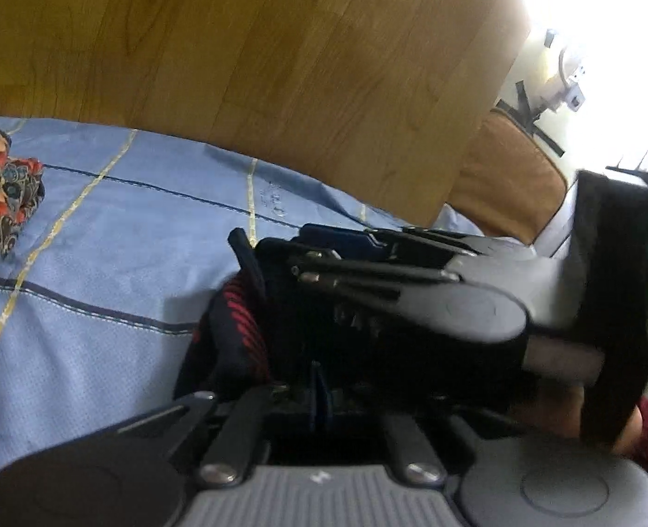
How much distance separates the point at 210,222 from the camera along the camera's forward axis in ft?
0.987

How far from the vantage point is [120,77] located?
33.1 centimetres

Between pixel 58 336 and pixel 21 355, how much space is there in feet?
0.084

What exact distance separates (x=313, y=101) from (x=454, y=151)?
0.240 m

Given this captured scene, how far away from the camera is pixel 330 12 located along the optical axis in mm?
347

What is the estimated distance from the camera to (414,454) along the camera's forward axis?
62mm

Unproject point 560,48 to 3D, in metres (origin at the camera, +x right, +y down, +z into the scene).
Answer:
(0.404, -0.377, 0.415)

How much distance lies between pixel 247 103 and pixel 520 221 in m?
0.570

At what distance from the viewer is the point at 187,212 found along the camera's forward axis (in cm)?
29.7

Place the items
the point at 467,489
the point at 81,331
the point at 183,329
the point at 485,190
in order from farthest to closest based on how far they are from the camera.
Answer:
the point at 485,190, the point at 183,329, the point at 81,331, the point at 467,489

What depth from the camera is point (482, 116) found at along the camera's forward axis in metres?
0.486

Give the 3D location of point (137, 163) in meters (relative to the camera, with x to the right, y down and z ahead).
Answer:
(-0.194, -0.108, 0.322)

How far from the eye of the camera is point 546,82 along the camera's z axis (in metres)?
0.461

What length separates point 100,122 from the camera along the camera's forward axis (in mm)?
357

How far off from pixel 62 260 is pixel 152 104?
0.269m

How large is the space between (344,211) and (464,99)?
259 millimetres

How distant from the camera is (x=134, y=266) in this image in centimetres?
21.5

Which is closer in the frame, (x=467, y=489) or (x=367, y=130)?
(x=467, y=489)

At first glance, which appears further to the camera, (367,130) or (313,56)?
(367,130)

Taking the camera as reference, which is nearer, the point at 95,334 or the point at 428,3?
the point at 95,334

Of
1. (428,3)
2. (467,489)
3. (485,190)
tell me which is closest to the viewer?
(467,489)

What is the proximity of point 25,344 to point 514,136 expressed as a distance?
0.676m

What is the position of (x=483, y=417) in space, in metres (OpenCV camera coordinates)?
(0.041, 0.039, 0.077)
